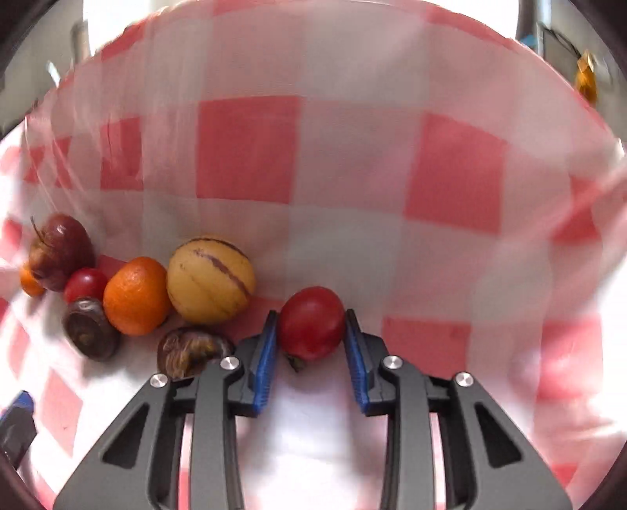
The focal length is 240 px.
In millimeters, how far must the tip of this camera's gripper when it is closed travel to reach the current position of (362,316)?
27

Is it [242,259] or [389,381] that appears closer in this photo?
[389,381]

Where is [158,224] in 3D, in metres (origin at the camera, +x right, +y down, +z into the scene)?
(-0.103, -0.022, 0.137)

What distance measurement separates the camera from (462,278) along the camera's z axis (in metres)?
0.11

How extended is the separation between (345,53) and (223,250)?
103mm

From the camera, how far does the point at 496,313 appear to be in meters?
0.11

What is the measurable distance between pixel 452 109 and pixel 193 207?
0.473 feet

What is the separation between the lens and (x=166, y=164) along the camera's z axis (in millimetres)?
116

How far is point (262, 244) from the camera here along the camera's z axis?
12.6 cm

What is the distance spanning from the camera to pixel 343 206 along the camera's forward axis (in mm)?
111

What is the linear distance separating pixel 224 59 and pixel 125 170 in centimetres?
10.4

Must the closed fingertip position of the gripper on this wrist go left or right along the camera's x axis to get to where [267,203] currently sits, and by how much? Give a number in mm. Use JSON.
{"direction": "left", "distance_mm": 24}

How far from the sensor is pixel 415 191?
3.96 inches

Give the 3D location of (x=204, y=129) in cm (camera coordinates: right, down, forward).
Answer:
(-5.6, -6.6, 10.3)

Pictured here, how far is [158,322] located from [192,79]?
0.420 ft

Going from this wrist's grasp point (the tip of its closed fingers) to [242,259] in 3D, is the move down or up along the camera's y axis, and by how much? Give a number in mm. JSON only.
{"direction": "up", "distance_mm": 36}

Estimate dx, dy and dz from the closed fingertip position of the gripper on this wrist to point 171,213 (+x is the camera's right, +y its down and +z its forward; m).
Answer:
(-0.090, -0.065, 0.002)

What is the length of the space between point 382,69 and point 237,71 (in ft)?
0.22

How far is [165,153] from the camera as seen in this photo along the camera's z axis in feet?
0.37

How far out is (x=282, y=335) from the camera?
10.1 centimetres

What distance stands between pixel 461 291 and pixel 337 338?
0.07 m

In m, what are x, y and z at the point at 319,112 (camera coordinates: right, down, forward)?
(0.003, -0.064, 0.092)

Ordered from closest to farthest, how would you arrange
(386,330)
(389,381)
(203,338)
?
1. (389,381)
2. (203,338)
3. (386,330)

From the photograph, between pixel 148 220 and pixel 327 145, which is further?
pixel 148 220

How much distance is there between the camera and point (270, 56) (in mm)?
80

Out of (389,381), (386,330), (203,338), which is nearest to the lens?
(389,381)

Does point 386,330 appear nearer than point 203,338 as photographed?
No
